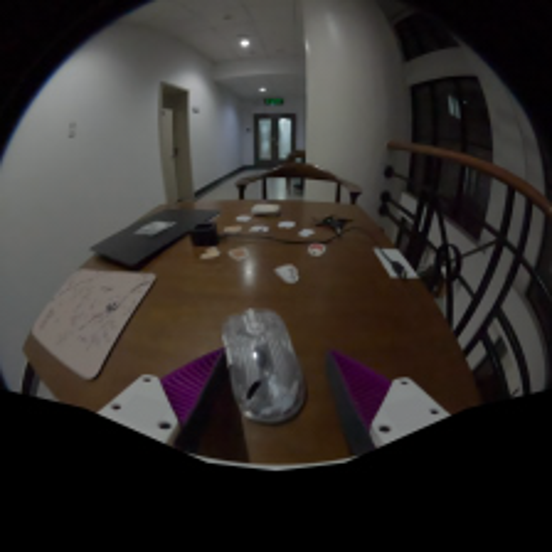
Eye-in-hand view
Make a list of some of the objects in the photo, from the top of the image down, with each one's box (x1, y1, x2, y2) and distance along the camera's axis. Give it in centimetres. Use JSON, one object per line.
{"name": "wooden chair", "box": [237, 163, 362, 205], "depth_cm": 120.8}
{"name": "black laptop", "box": [91, 209, 219, 269], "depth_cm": 42.4}
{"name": "small black box", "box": [190, 222, 219, 246], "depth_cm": 40.0}
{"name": "white sticker", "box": [308, 244, 325, 256], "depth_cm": 39.5}
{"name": "white sticker", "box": [200, 246, 219, 259], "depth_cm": 38.6}
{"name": "white sticker", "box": [229, 246, 249, 261], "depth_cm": 37.9}
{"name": "white card", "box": [375, 249, 419, 278], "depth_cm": 38.8}
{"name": "black cable", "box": [380, 249, 407, 278], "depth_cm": 33.2}
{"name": "white card", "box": [276, 264, 298, 283], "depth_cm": 32.9}

